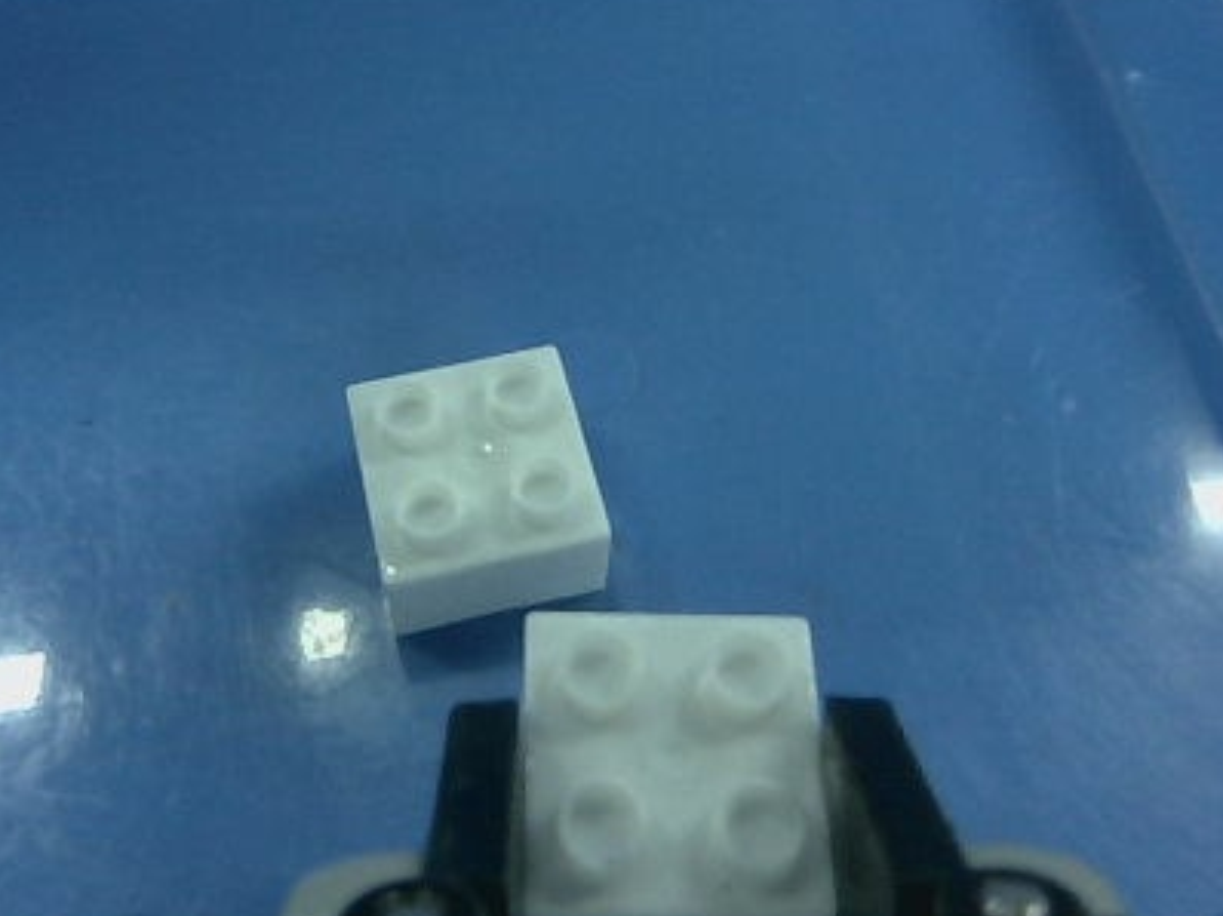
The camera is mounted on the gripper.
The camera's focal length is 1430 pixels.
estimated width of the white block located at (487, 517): 1.2 in
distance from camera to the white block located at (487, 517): 7.8 in
